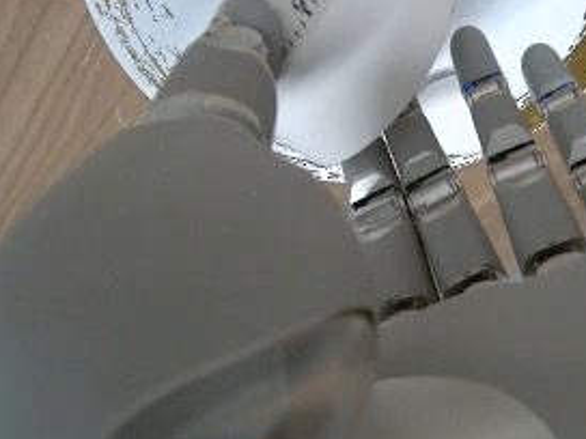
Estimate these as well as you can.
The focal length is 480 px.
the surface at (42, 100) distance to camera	0.293 m
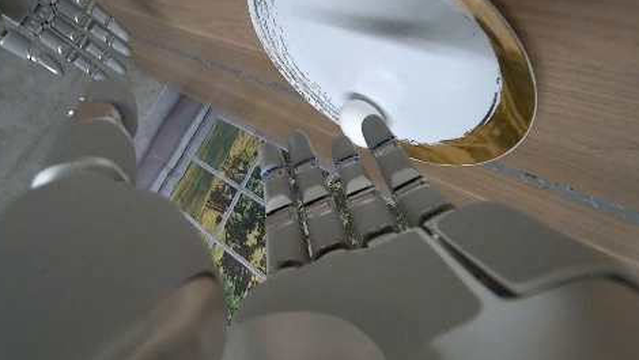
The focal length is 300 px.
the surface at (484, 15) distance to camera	0.173 m
